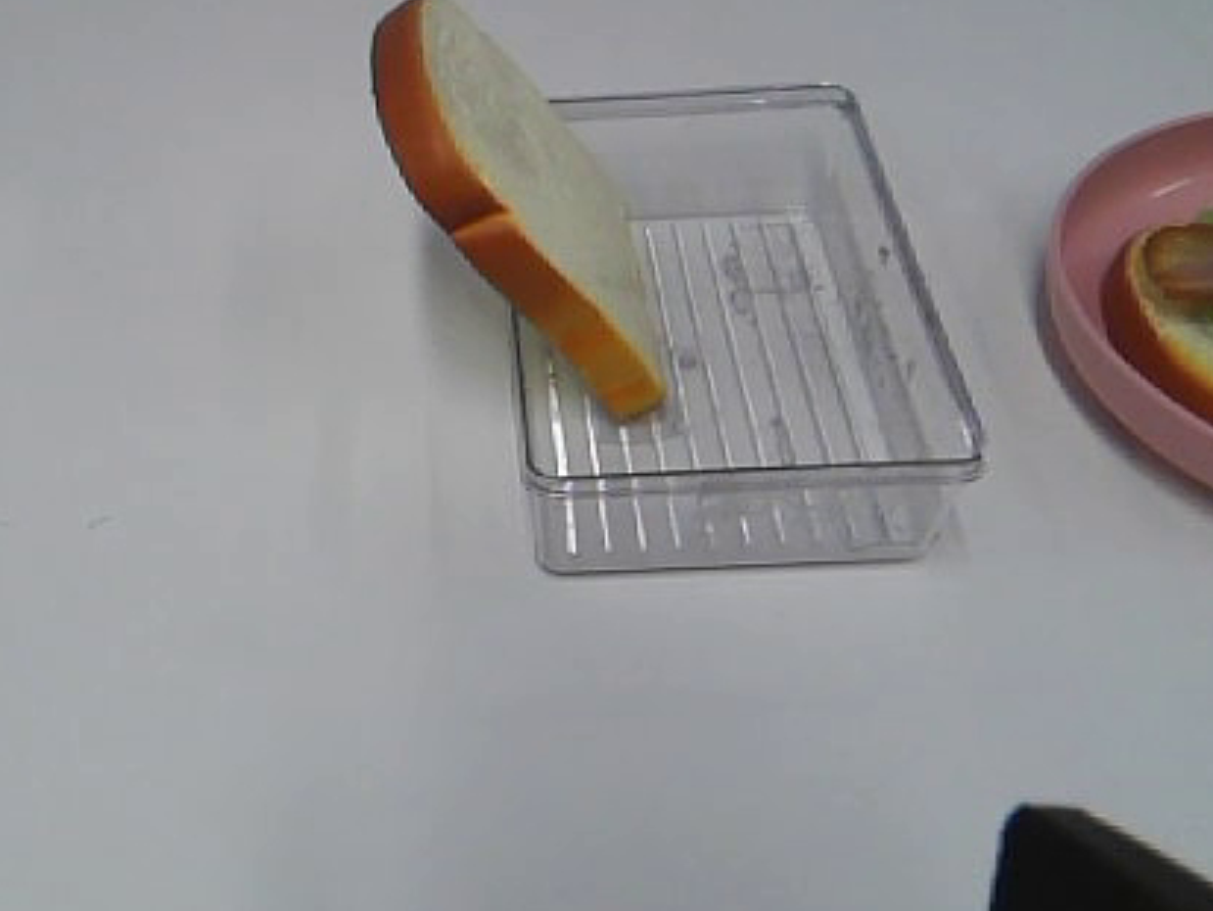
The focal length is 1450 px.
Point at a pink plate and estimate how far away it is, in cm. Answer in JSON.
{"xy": [1188, 166], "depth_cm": 54.9}
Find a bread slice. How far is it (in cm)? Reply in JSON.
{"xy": [483, 145], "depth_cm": 43.5}
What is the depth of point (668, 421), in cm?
49.5
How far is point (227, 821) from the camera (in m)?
0.402
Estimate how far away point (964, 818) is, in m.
0.395
